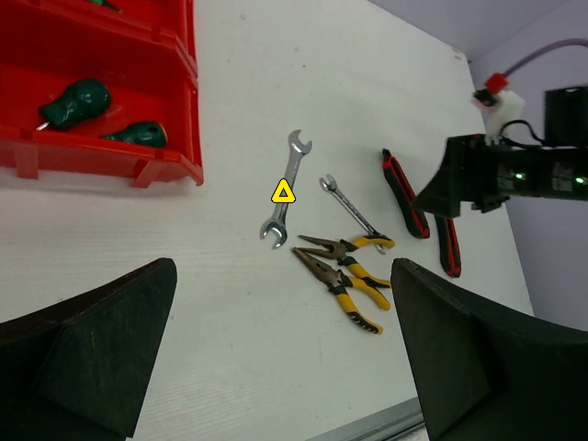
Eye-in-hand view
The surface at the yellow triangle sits 30.4 cm from the gripper's fingertips.
